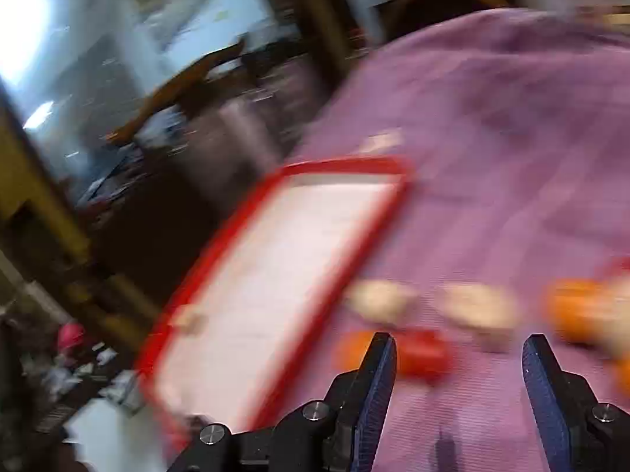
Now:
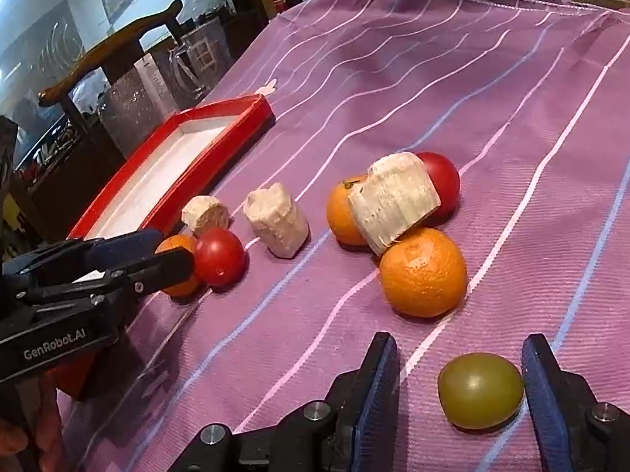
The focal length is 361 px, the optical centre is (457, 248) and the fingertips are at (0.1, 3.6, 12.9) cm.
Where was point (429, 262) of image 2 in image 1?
out of view
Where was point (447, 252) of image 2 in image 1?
out of view
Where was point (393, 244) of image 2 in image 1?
out of view
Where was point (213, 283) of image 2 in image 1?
[430, 379]
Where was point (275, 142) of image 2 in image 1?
[428, 212]
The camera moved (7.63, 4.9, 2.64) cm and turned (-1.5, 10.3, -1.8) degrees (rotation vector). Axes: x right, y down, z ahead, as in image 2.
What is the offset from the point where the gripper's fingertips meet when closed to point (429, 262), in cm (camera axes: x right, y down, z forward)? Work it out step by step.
Same point in image 1: out of view, so can't triangulate
Depth ≈ 13.0 cm
Right of the camera = (x - centre x) · depth / focal length = (429 - 457) · 13.0 / 361 = -1.0 cm
Down from the camera = (y - centre y) · depth / focal length = (262 - 248) · 13.0 / 361 = 0.5 cm
Offset = (right, down, depth) - fingertips = (-1.0, 0.5, 13.0) - (0.1, 3.6, 12.9) = (-1.1, -3.1, 0.1) cm
If I closed now, would that point be between the fingertips? no
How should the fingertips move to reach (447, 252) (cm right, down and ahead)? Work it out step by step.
Same point in image 1: out of view, so can't triangulate
Depth ≈ 13.4 cm
Right of the camera = (x - centre x) · depth / focal length = (447 - 457) · 13.4 / 361 = -0.4 cm
Down from the camera = (y - centre y) · depth / focal length = (252 - 248) · 13.4 / 361 = 0.1 cm
Offset = (right, down, depth) - fingertips = (-0.4, 0.1, 13.4) - (0.1, 3.6, 12.9) = (-0.5, -3.5, 0.5) cm
If I closed now, would that point be between the fingertips? no
